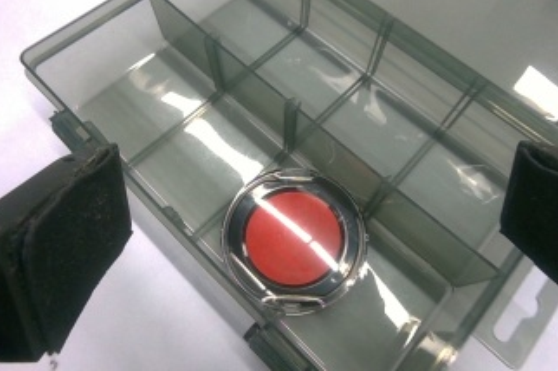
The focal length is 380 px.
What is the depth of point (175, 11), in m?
0.17
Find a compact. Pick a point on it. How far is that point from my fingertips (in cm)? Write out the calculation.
Where the fingertips would meet: pixel (316, 184), depth ≈ 11.2 cm
Compact: pixel (293, 238), depth ≈ 16.2 cm
Forward = object depth − fingertip depth = 16.2 − 11.2 = 5.0 cm
Right of the fingertips ≈ -0.6 cm
Down from the fingertips ≈ 2.6 cm
Distance = √(forward² + right² + down²) = √(5.0² + (-0.6)² + 2.6²) = 5.7 cm
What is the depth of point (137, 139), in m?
0.19
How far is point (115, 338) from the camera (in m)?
0.15
